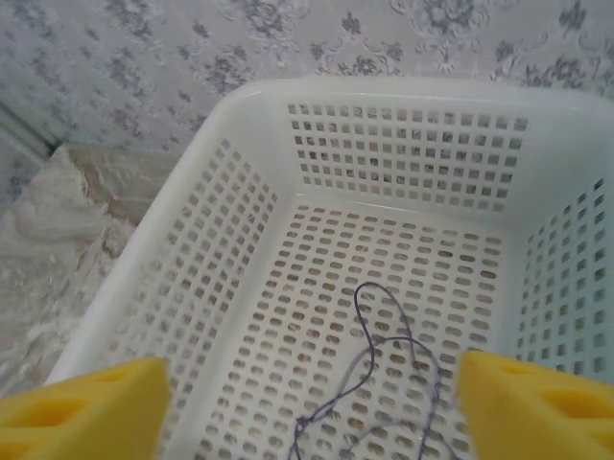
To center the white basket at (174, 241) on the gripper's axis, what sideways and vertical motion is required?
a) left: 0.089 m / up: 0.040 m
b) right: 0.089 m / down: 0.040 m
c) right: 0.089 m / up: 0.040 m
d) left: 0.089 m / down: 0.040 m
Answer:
d)
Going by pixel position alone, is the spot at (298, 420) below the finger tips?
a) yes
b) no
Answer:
a)
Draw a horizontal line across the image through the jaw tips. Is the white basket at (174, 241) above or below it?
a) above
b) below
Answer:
a)
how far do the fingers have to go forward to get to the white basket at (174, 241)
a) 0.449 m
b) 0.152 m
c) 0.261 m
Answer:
b)
